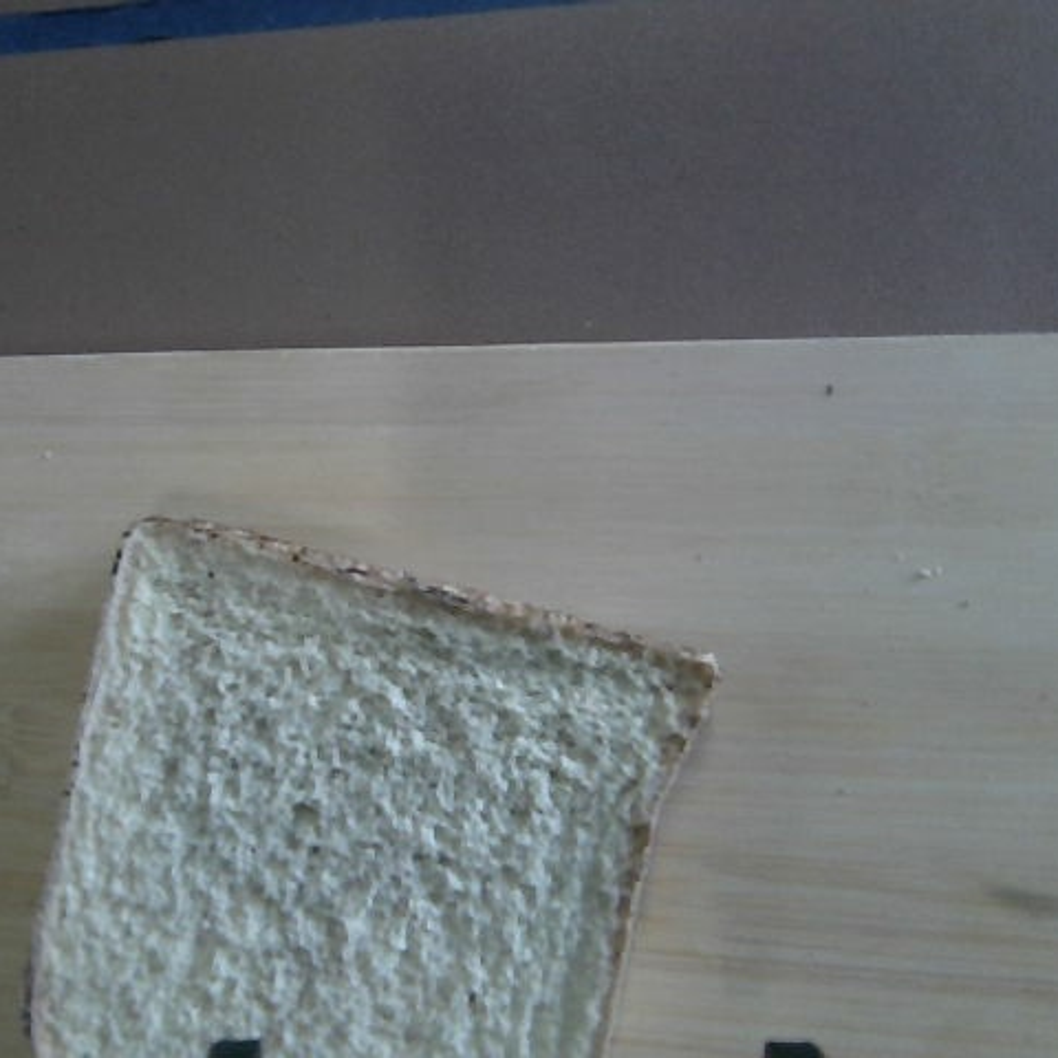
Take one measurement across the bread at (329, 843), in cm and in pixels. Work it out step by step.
Real size ≈ 10.8 cm
Endpoints: (75, 777), (630, 921)
Size in pixels = √((630 - 75)² + (921 - 777)²) = 573 px
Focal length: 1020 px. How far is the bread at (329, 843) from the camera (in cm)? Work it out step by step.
Distance from the camera = focal length · real size / size in pixels = 1020 · 10.8 / 573 = 19.2 cm
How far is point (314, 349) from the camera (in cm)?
20.7
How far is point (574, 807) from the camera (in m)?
0.185
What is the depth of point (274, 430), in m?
0.205
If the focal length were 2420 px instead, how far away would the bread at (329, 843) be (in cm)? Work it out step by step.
Distance from the camera = focal length · real size / size in pixels = 2420 · 10.8 / 573 = 45.6 cm
